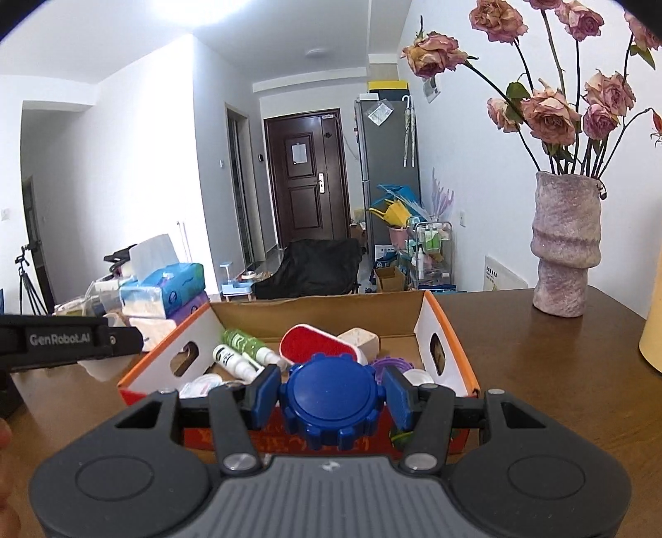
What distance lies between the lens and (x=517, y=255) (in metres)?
1.072

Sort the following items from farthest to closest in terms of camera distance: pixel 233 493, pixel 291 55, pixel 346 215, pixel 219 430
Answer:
pixel 346 215, pixel 291 55, pixel 219 430, pixel 233 493

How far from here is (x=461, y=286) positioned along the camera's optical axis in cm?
180.7

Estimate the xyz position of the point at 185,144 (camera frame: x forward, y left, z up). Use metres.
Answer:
(2.288, 1.319, 1.384)

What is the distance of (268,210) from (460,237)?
332.1 cm

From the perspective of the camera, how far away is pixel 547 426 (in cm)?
6.1

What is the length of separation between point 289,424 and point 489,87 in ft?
4.841

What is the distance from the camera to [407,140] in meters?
2.607

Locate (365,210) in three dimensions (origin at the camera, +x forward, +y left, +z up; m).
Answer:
(2.976, -0.332, 0.880)

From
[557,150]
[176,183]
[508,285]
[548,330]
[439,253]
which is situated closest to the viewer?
[557,150]

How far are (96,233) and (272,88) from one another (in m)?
3.154

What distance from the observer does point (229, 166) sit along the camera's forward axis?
309.1 centimetres

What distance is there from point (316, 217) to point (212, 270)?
2310 millimetres

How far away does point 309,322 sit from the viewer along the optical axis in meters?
0.442

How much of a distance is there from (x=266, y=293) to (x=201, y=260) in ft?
4.620

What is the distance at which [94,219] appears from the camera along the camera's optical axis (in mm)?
2578

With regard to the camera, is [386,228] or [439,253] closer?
[439,253]

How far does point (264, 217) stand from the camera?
4.281 meters

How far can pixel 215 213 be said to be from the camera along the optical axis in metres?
2.795

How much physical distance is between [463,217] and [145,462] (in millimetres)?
1902

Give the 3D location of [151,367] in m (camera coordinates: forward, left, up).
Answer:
(0.295, 0.202, -0.076)

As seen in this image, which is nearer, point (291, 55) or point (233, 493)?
point (233, 493)

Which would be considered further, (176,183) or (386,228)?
(386,228)
